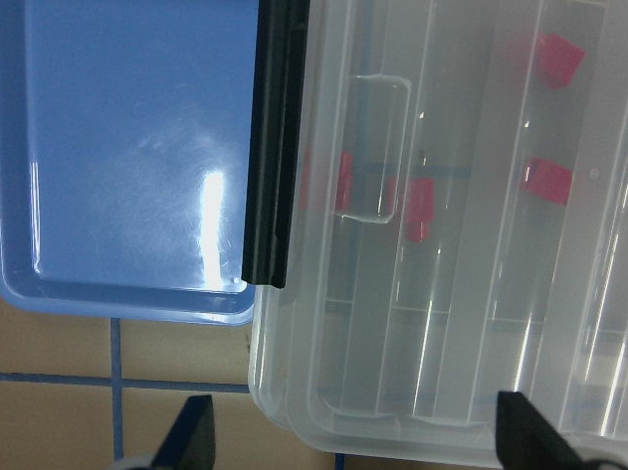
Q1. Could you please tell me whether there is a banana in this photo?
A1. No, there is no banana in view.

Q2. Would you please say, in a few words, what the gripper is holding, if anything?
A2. Nothing that can be seen

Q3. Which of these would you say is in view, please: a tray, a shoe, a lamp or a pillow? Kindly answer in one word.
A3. Tray

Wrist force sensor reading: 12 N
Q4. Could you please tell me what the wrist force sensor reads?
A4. The wrist force sensor reads 12 N.

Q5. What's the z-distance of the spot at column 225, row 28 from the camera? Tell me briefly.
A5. It's about 42.1 cm away.

